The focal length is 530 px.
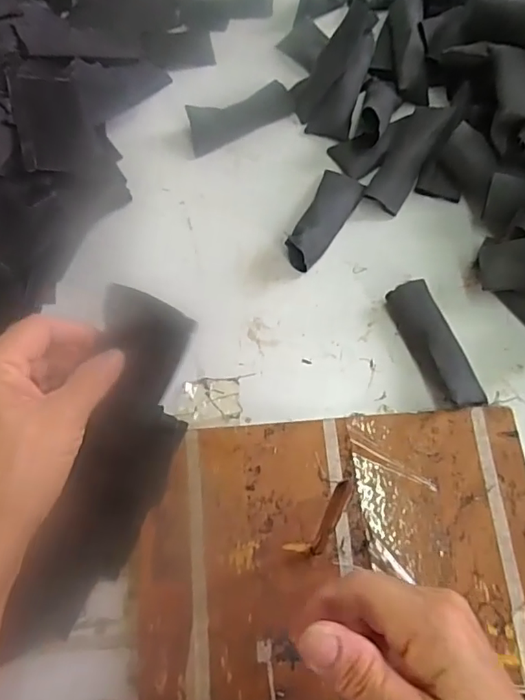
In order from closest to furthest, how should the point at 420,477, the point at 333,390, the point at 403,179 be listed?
1. the point at 420,477
2. the point at 333,390
3. the point at 403,179

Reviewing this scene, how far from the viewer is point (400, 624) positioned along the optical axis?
0.681ft

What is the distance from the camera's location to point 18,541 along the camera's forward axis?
0.769ft

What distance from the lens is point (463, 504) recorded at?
0.364 m

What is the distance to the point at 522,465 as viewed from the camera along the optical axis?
37.3cm

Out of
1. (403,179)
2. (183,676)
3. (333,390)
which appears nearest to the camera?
(183,676)

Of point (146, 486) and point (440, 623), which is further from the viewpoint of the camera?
point (146, 486)

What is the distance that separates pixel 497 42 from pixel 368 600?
1.553ft

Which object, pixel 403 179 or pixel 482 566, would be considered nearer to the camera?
pixel 482 566

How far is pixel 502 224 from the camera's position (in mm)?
431

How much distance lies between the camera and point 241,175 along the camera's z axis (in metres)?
0.498

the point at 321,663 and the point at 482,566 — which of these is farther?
the point at 482,566

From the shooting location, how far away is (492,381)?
409mm

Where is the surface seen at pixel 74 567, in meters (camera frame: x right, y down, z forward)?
(-0.129, 0.149, 0.362)

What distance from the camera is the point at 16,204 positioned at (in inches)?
16.51

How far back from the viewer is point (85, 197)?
0.453m

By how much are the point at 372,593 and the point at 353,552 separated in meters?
0.139

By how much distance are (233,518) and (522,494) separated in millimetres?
201

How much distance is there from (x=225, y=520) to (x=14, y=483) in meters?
0.168

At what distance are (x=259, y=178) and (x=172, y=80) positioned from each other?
0.501 ft

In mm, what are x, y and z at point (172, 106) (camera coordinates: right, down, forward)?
(-90, -242, 524)

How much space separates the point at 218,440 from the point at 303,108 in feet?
1.102

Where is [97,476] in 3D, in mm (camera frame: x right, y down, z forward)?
(-119, 91, 379)
